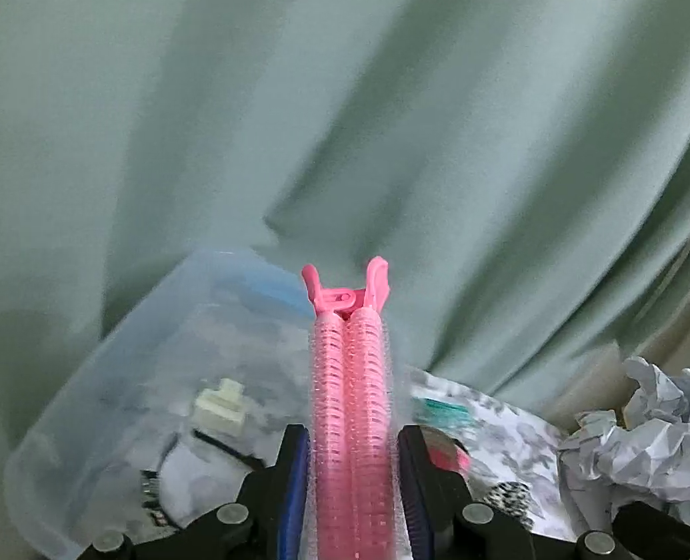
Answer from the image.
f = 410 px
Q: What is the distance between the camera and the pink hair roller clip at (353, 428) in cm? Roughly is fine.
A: Around 11 centimeters.
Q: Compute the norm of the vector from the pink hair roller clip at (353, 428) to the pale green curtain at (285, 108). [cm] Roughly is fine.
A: Roughly 35 centimeters.
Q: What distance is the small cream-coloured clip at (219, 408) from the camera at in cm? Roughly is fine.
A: The camera is 38 centimeters from the small cream-coloured clip at (219, 408).
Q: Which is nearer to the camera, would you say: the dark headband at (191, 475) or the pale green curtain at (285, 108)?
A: It looks like the dark headband is nearer.
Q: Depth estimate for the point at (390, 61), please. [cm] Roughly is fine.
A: The depth is 38 centimeters.
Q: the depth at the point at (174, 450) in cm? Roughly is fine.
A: The camera is 34 centimeters from the point at (174, 450).
